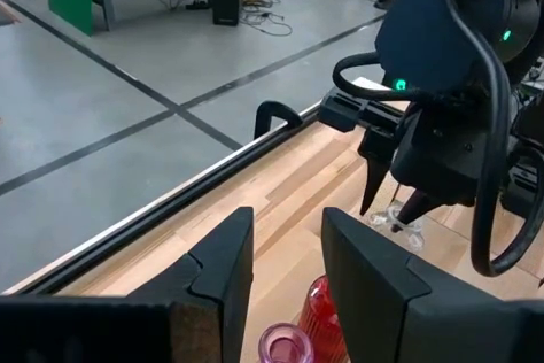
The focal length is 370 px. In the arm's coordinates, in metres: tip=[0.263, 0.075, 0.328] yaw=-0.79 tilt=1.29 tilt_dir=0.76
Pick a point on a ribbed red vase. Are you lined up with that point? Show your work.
Ribbed red vase: pixel (318, 318)
Where the gripper would land, going straight down: below the image
Offset right in the image ≈ 0.049 m
Offset up in the image ≈ 0.079 m
Image right, in the arm's axes = (cos(yaw), sin(yaw)) = (cos(-0.79), sin(-0.79)) = (0.704, -0.710)
Image up, in the arm's axes = (-sin(yaw), cos(yaw)) = (0.710, 0.704)
Move = offset right × image right + offset up × image up = 0.049 × (0.704, -0.710) + 0.079 × (0.710, 0.704) = (0.091, 0.021) m
Goal = tip + move = (0.263, 0.075) + (0.091, 0.021) = (0.354, 0.096) m
Length of the move = √(0.091² + 0.021²) = 0.093 m
Lined up (within 0.02 m)? 0.093 ≥ 0.02, so no
